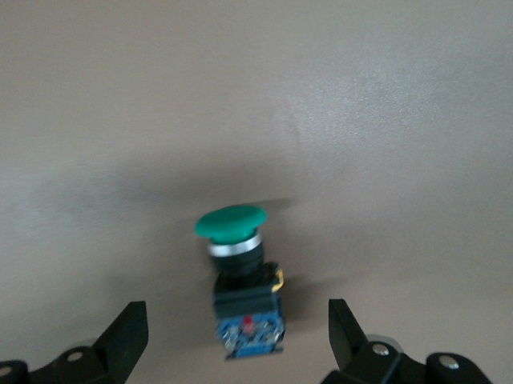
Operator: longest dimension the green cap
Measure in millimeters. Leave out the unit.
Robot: 38
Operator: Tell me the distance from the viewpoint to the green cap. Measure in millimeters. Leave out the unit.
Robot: 165
